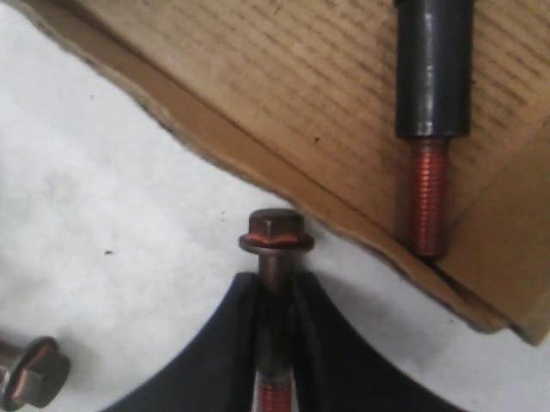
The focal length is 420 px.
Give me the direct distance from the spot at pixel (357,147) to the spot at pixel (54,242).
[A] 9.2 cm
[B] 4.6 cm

[A]

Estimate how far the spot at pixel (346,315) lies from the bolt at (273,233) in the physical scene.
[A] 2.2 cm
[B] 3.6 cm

[B]

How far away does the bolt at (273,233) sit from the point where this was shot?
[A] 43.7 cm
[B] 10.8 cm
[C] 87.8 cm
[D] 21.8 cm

[B]

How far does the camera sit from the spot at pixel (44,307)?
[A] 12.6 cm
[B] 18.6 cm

[A]

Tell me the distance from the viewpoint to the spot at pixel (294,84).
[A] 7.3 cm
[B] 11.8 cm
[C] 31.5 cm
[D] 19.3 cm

[B]

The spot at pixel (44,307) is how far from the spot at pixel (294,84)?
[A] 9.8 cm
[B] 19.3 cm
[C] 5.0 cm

[A]

